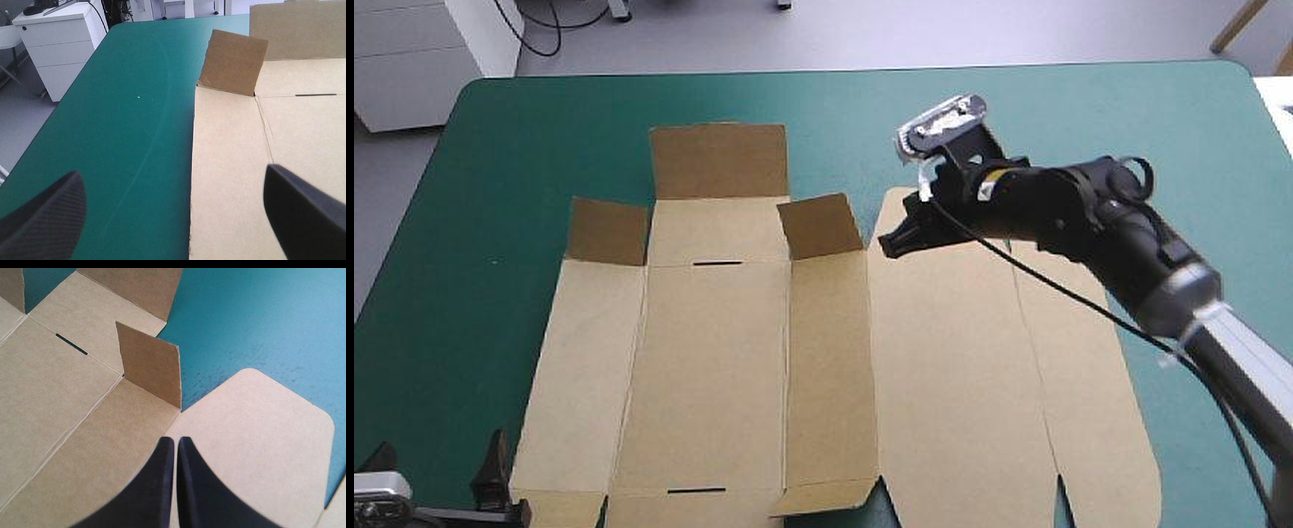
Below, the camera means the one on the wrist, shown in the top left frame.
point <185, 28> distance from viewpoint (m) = 0.668
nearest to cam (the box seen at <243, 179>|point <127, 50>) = box seen at <243, 179>
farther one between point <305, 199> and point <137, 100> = point <137, 100>
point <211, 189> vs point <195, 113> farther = point <195, 113>
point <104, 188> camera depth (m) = 0.337
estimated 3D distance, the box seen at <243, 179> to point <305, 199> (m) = 0.245
